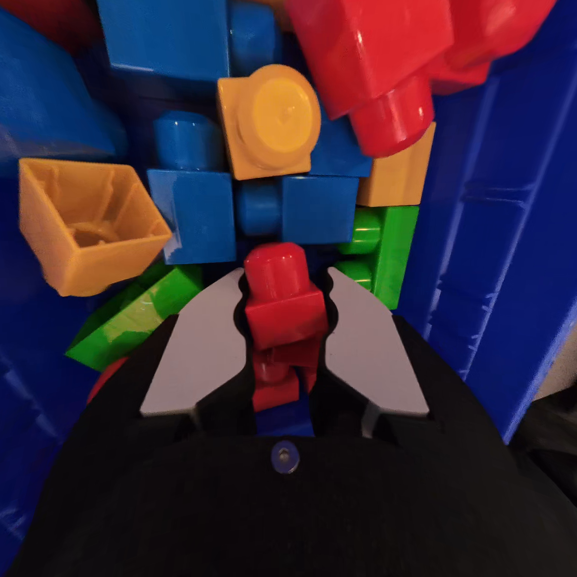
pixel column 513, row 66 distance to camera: 3.5 in
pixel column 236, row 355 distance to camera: 3.0 in
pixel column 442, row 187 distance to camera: 4.8 in
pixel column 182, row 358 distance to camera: 2.9 in
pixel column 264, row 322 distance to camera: 3.8 in
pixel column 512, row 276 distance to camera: 4.1 in
